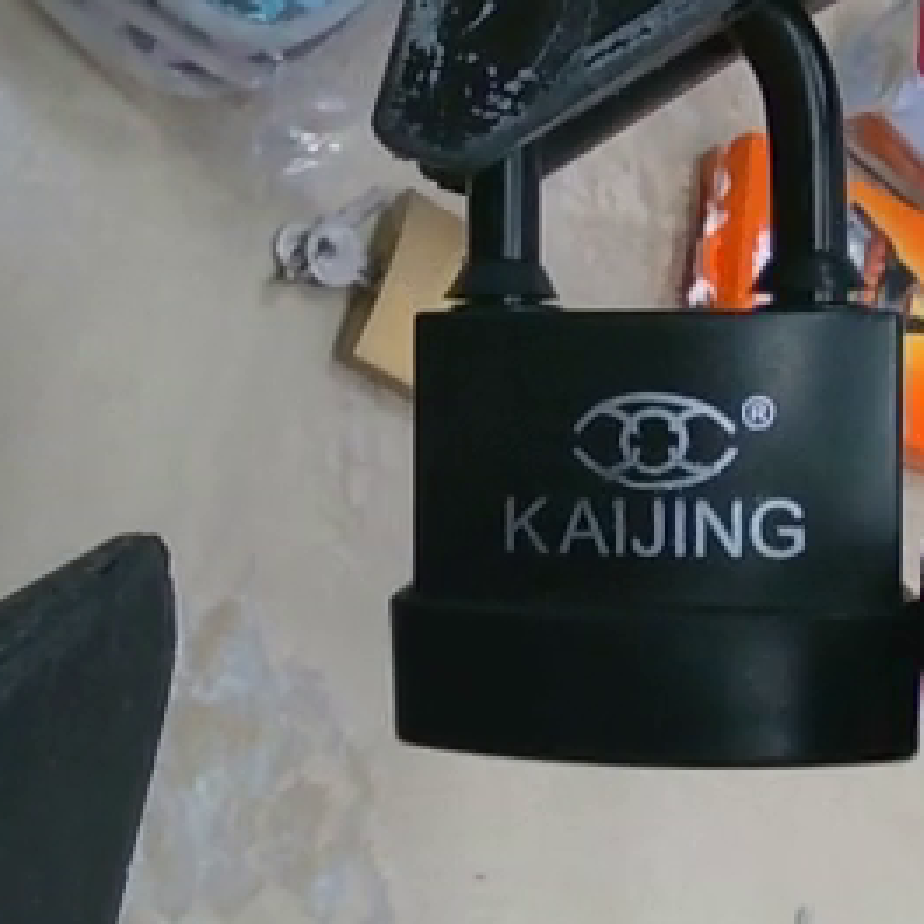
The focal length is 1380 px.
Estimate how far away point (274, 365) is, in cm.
38.7
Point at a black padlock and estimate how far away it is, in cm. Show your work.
Location: (656, 516)
Endpoints: (418, 398), (897, 378)
Span in pixels = sqrt((897 - 418)^2 + (398 - 378)^2) = 479 px
Actual span: about 5.1 cm
Depth = focal length * actual span / span in pixels = 1380 * 5.1 / 479 = 14.7 cm
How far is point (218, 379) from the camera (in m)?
0.375
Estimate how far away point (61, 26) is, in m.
0.354
